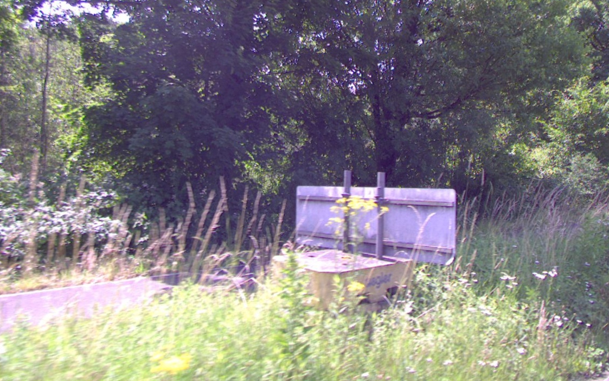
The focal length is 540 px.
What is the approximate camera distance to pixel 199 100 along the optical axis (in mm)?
12105

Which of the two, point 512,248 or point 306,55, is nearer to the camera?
point 512,248

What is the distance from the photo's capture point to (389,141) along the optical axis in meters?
16.1

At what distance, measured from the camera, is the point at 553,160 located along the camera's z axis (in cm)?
2303

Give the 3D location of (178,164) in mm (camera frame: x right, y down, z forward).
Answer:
(-2557, -508, 10858)

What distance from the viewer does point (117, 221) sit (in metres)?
9.11

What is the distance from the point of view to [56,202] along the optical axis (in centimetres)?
902

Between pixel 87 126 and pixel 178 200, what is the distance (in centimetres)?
403

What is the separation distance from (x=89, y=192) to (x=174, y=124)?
7.57ft

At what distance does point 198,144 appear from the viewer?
10.7 metres

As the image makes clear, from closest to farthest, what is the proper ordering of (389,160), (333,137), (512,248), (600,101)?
(512,248)
(333,137)
(389,160)
(600,101)

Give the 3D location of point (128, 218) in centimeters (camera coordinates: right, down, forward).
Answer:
(-316, 49, 970)

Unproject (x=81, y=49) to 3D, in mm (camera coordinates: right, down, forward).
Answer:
(-5420, -3287, 12924)

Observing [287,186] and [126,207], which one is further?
[287,186]

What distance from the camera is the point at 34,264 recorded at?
8.21 metres

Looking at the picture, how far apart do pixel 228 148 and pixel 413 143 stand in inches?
253

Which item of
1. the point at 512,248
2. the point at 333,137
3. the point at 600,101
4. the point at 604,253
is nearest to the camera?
the point at 604,253

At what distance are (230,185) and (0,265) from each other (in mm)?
6170

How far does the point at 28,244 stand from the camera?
8391 millimetres

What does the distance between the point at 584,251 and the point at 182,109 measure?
23.6ft

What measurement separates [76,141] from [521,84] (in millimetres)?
12282

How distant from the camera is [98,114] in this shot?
1096 centimetres
